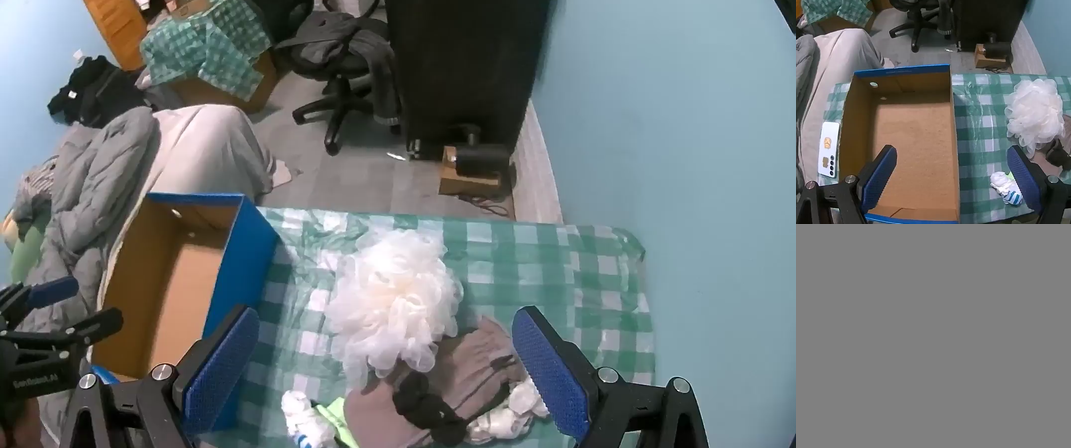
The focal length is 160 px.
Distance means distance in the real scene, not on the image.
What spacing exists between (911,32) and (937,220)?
1601 mm

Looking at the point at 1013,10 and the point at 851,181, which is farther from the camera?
the point at 1013,10

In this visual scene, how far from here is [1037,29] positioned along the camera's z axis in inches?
28.34

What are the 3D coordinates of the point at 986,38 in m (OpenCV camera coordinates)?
(0.426, -0.601, 1.136)

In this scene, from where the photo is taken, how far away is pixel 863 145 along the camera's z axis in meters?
0.36

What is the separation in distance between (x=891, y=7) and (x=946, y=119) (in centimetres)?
199.2

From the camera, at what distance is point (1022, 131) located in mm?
287

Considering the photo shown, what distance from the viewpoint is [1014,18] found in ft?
2.92

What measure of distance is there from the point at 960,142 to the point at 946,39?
1.28 metres

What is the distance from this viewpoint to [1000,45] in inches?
42.24

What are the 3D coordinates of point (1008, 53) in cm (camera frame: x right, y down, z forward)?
(60.2, -47.0, 109.5)

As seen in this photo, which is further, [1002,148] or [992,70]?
[992,70]

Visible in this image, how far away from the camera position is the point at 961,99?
401mm

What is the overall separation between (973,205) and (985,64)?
1.14 m

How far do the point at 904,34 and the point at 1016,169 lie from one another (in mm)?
1651

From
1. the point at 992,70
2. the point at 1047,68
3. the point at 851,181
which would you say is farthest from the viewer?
the point at 992,70

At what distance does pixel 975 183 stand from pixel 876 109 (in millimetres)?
313

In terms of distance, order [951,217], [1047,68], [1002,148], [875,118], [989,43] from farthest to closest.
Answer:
1. [989,43]
2. [1047,68]
3. [875,118]
4. [1002,148]
5. [951,217]

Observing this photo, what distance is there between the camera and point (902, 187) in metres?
0.33

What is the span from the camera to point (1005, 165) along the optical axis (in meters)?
0.33

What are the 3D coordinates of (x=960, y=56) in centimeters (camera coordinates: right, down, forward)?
(23.1, -48.5, 130.8)

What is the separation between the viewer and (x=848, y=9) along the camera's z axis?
3.488ft

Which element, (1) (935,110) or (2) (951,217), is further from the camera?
(1) (935,110)
